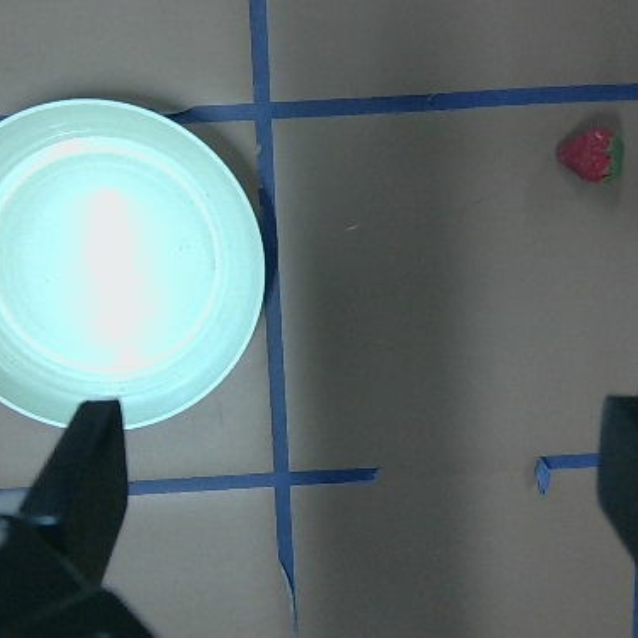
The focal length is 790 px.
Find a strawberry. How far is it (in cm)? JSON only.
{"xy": [589, 153], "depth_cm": 45.4}
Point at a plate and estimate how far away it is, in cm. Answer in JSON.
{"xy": [92, 257], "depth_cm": 47.8}
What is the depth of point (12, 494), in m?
0.510
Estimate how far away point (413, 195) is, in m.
0.482
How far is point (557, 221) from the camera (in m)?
0.488
